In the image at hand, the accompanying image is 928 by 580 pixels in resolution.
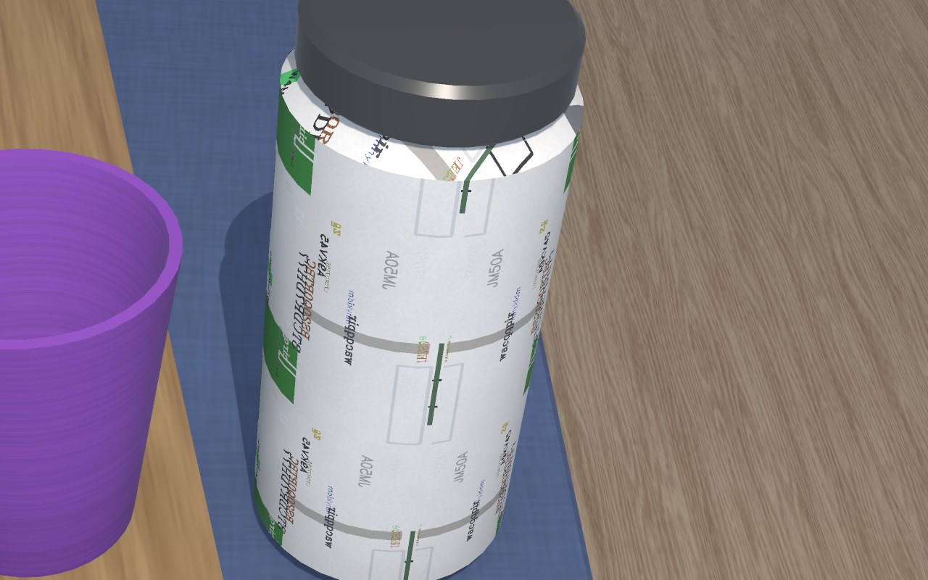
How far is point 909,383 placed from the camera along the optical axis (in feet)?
6.236

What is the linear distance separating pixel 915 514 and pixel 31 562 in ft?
4.751

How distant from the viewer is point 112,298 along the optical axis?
430 mm

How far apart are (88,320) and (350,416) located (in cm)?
8.5

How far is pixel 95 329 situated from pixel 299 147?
60mm

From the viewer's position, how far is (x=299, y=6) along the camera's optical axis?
0.358m

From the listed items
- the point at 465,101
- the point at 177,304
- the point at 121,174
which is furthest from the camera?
the point at 177,304

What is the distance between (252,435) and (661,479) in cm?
130.0

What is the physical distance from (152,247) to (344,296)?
6.2cm

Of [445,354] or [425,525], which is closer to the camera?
[445,354]

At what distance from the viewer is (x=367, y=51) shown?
345 millimetres

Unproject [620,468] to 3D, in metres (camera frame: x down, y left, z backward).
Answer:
(0.182, -0.159, -1.742)

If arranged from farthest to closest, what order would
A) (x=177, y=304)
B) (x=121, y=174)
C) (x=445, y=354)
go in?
(x=177, y=304) > (x=121, y=174) > (x=445, y=354)

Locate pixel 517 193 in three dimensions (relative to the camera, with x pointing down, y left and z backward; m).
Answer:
(-0.020, -0.011, -0.358)

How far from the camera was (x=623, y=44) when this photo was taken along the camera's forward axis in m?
2.381

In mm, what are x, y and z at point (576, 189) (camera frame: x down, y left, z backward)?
(-123, -138, -2104)

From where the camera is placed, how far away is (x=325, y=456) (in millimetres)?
405

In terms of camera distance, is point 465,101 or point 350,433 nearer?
point 465,101

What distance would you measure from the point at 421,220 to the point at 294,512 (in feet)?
0.337

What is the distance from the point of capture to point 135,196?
1.349ft

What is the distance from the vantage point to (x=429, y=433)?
0.396 metres

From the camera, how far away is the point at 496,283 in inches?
14.66
